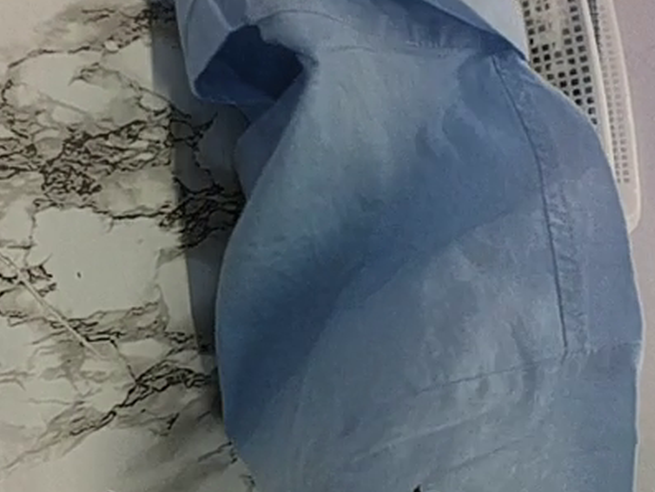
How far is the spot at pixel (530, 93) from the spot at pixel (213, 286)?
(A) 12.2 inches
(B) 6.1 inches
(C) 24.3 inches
B
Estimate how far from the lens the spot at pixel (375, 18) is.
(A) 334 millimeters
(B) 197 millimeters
B
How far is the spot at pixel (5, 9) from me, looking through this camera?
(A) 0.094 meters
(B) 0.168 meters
B
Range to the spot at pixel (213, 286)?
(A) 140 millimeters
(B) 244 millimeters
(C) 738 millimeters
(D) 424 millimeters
B
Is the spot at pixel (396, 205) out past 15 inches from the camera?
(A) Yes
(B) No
B
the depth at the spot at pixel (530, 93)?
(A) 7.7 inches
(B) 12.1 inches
A
